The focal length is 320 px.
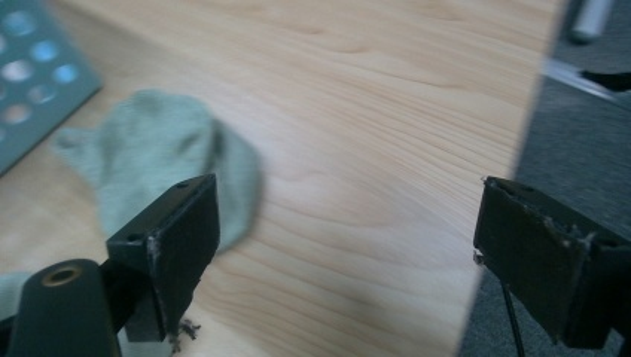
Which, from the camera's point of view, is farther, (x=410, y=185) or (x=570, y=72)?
(x=570, y=72)

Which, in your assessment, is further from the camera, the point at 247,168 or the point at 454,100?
the point at 454,100

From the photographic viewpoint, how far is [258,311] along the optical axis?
143 mm

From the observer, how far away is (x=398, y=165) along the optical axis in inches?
6.99

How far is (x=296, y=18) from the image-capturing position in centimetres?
22.9

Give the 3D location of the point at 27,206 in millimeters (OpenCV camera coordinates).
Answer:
(-145, 14, 162)

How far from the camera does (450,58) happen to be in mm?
215

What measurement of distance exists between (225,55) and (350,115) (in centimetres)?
9.3

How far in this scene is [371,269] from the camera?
0.499ft

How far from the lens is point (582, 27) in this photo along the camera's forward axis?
1.04m

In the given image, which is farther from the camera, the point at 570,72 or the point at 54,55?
the point at 570,72

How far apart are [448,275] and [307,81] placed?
0.14m

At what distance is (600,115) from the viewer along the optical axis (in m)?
0.93

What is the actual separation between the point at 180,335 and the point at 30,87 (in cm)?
14.3

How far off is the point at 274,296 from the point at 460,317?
0.274 feet

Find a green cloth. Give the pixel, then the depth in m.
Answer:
[157,149], 0.162 m

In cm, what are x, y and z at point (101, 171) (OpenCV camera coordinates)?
(-10.6, -0.3, 16.0)

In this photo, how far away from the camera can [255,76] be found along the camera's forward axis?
0.669 feet
